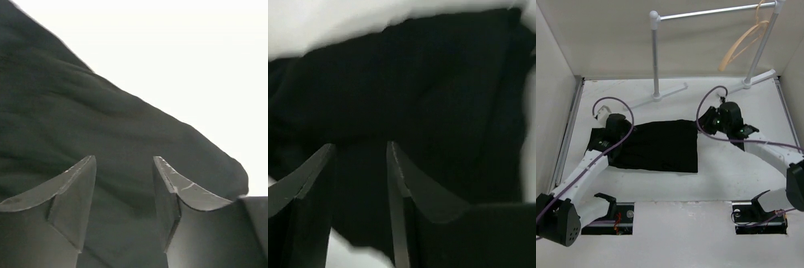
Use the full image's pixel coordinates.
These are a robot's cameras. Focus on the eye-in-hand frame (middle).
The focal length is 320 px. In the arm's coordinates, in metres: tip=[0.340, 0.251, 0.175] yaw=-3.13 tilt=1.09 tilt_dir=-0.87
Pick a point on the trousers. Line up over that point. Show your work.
Trousers: pixel (418, 88)
Where the gripper would land: (484, 123)
Offset right in the picture ≈ -0.058 m
Offset up in the picture ≈ 0.022 m
Picture right, in the arm's axes = (cos(yaw), sin(yaw)) = (cos(-3.13), sin(-3.13)) = (-1.000, -0.012)
Picture up, in the arm's axes = (-sin(yaw), cos(yaw)) = (0.012, -1.000)
Move = offset right × picture right + offset up × picture up = -0.058 × (-1.000, -0.012) + 0.022 × (0.012, -1.000) = (0.058, -0.021) m
Target = tip + move = (0.340, 0.251) + (0.058, -0.021) = (0.398, 0.230) m
Distance to move = √(0.058² + (-0.021)²) = 0.062 m
Already lined up (within 0.02 m)? 0.062 ≥ 0.02, so no
